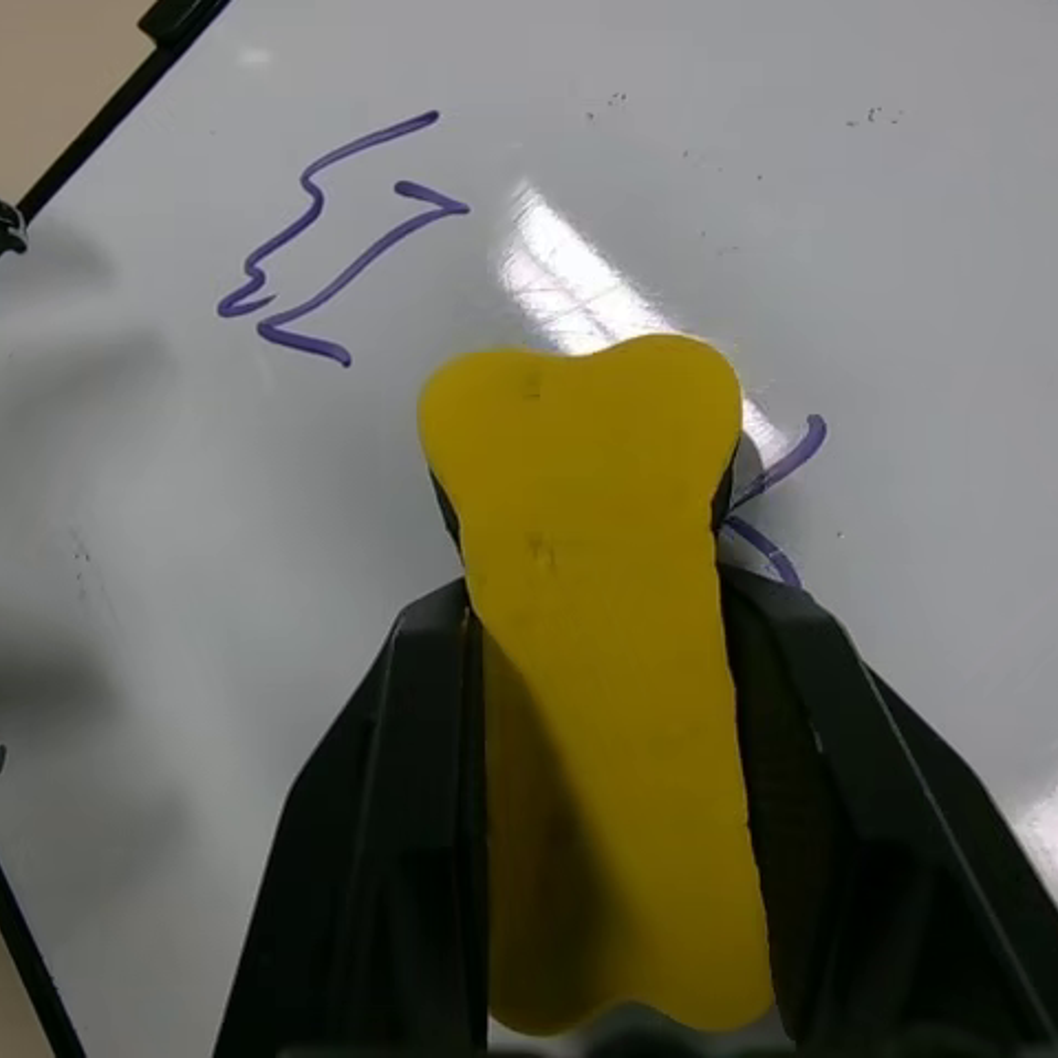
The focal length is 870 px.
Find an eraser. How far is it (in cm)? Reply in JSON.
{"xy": [600, 662], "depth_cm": 8.4}
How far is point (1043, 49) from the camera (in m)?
0.112
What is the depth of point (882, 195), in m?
0.116
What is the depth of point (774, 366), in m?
0.117
